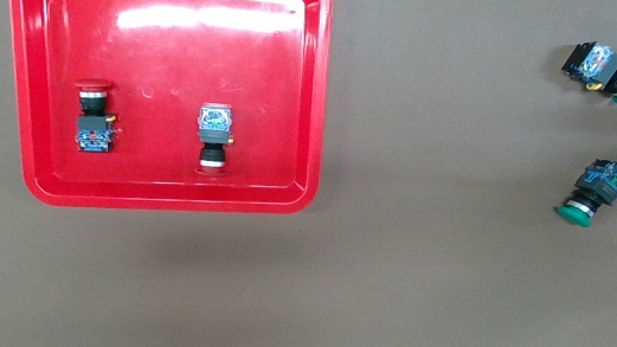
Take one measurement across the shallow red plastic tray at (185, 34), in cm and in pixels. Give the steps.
Physical size ≈ 33.0 cm
Edge pixels: (16, 78), (324, 90)
Size in the image = sqrt((324 - 16)^2 + (90 - 78)^2) = 308 px
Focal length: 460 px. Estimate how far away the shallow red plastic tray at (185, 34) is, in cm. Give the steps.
Distance = focal length * physical size / size in the image = 460 * 33.0 / 308 = 49.3 cm
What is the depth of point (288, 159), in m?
0.542
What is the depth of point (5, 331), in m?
0.585
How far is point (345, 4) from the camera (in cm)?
50.1
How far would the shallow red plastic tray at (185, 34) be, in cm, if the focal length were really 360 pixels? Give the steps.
Distance = focal length * physical size / size in the image = 360 * 33.0 / 308 = 38.6 cm
